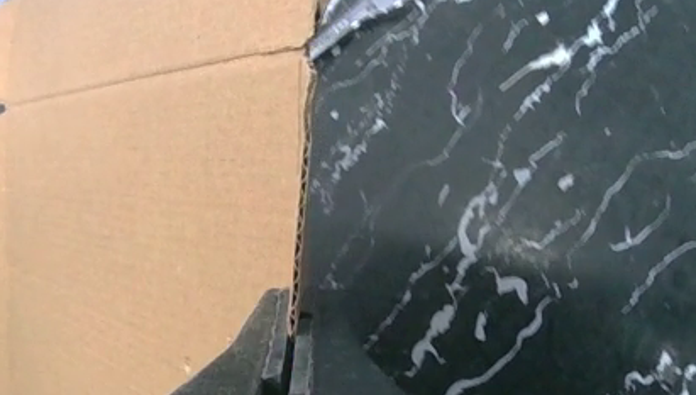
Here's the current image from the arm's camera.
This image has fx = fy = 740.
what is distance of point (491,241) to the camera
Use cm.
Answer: About 31.3 cm.
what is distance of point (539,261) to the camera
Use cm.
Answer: About 29.3 cm.
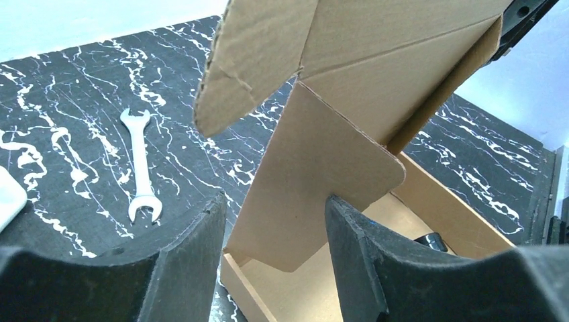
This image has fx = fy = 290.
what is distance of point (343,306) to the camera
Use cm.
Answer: About 10.7 cm.
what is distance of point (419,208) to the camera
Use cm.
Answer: About 38.1 cm.
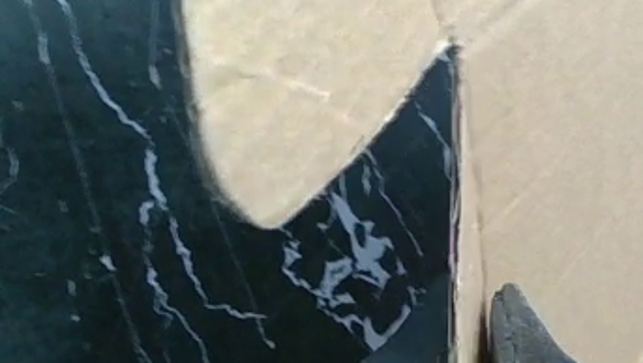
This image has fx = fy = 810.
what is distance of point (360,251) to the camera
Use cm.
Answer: About 30.9 cm.
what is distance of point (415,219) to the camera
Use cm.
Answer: About 33.1 cm.
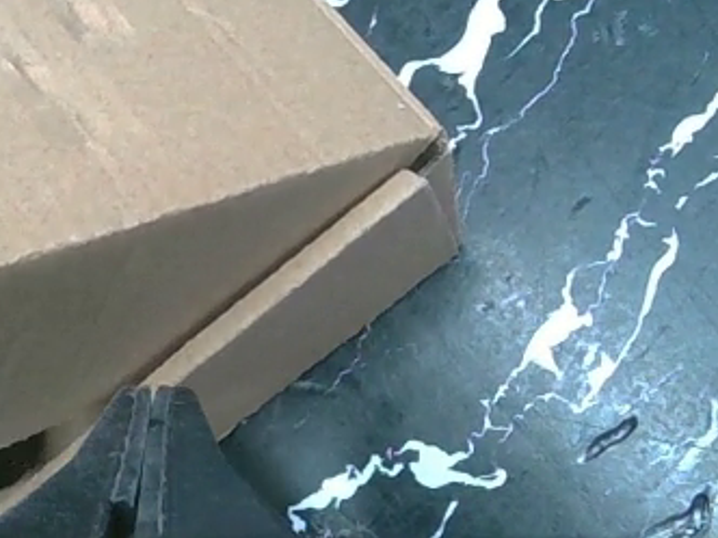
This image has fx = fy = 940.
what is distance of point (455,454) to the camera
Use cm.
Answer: About 21.4 cm.
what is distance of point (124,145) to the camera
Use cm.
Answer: About 13.2 cm.
